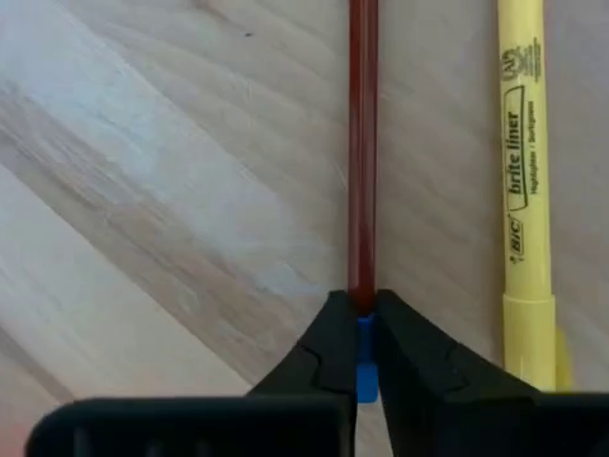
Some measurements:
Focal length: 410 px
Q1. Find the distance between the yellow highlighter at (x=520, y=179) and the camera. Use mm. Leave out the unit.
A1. 80

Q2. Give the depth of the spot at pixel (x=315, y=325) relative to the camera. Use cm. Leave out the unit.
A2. 8.5

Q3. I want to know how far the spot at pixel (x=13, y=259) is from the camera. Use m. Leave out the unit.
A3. 0.103

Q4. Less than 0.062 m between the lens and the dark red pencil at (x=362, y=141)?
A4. No

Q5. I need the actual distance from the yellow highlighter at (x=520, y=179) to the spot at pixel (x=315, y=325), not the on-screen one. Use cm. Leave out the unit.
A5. 5.1

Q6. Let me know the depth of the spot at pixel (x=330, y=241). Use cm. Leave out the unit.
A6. 9.1

